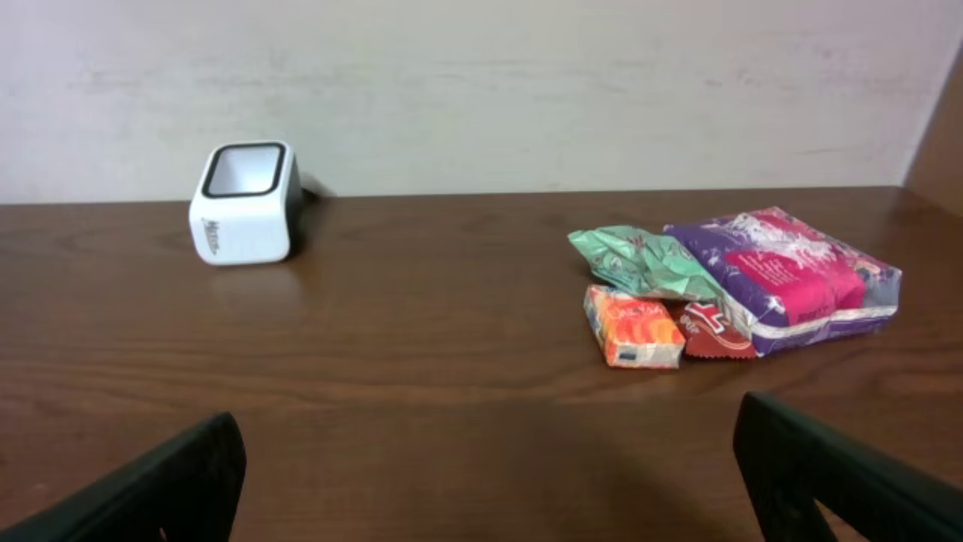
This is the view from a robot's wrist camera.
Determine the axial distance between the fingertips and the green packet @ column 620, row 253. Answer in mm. 290mm
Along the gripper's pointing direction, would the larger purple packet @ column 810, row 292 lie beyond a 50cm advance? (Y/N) N
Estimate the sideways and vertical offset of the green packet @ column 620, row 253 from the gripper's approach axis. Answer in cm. right 11.3cm, down 8.0cm
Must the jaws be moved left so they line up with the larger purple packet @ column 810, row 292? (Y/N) N
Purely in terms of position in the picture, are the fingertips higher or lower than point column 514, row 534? higher
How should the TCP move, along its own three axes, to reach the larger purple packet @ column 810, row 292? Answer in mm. right 227mm, down 82mm, forward 226mm
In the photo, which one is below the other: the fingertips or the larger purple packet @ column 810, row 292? the fingertips
